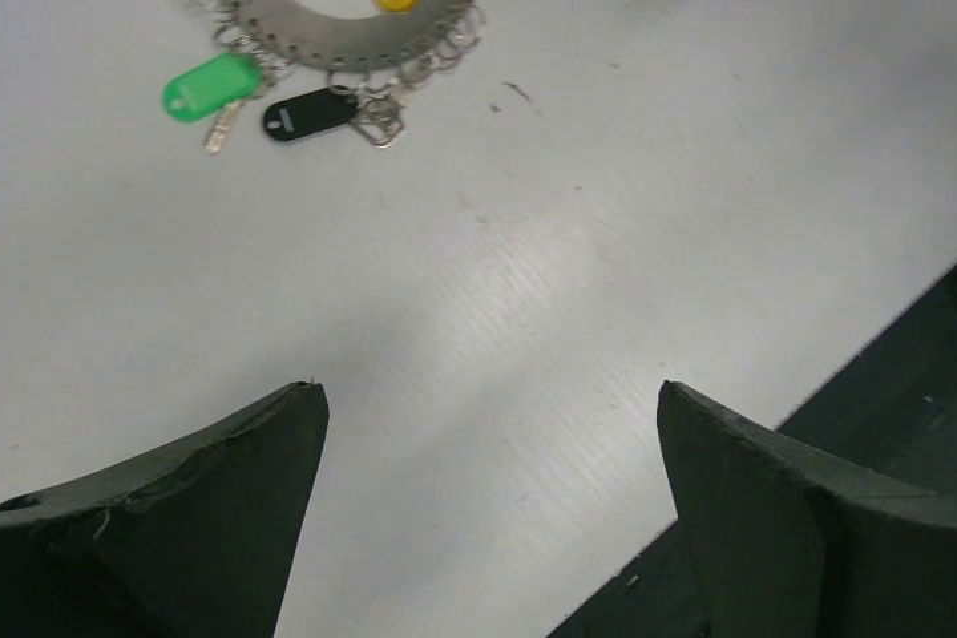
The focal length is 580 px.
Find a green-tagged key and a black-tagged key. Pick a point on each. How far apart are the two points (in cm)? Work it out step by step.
Green-tagged key: pixel (226, 79), depth: about 27.6 cm
Black-tagged key: pixel (315, 112), depth: about 28.0 cm
Difference in the image plane: about 4.4 cm
Depth difference = 28.0 - 27.6 = 0.4 cm
Distance = sqrt(difference in the image plane^2 + depth difference^2) = sqrt(4.4^2 + 0.4^2) = 4.4 cm
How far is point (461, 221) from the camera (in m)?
0.294
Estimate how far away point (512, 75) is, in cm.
30.1
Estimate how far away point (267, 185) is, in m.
0.279
